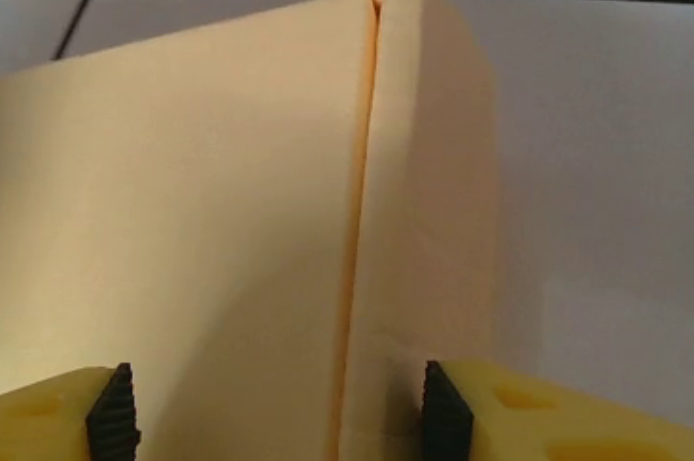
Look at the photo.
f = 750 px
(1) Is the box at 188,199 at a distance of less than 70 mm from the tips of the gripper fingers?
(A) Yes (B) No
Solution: A
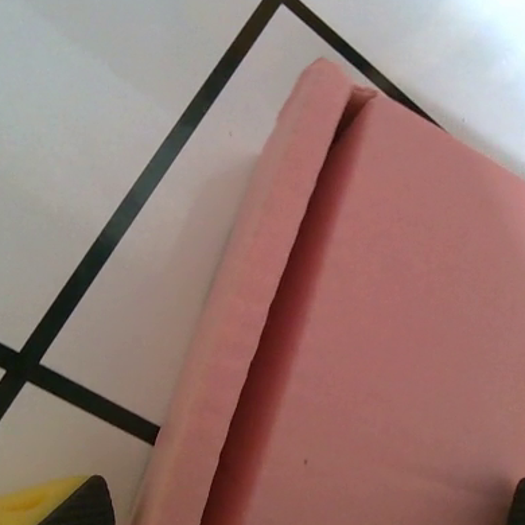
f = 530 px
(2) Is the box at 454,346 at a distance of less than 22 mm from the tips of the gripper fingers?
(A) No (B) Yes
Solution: A
